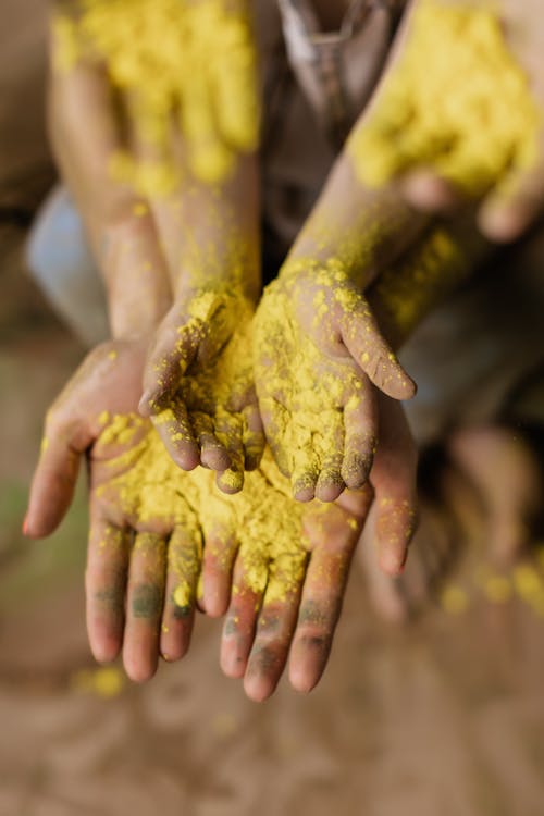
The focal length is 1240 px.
Input: How far does the camera sit from the pile of yellow powder near (202, 508), in mm? Tell me briefly.
Output: Around 653 mm.
Input: Distance of the point at (143, 658) from camera < 1200 mm? (Y/N)
Output: Y.
Input: More than 1800 mm between the camera and the point at (240, 236)? (Y/N)
Output: N.
